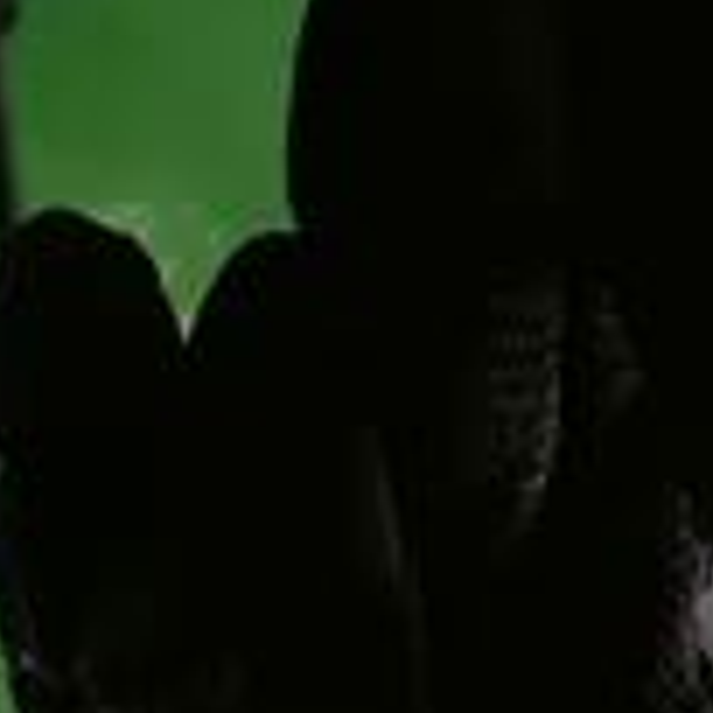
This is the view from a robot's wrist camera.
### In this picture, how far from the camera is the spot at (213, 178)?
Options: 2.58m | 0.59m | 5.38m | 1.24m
1.24m

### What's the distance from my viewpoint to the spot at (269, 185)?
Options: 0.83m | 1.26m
1.26m

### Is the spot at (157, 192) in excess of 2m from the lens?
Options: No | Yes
No

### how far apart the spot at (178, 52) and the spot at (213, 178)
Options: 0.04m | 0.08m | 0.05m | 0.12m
0.12m

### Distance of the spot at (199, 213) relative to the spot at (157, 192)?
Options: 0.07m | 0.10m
0.07m

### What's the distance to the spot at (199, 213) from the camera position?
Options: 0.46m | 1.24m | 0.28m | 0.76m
1.24m

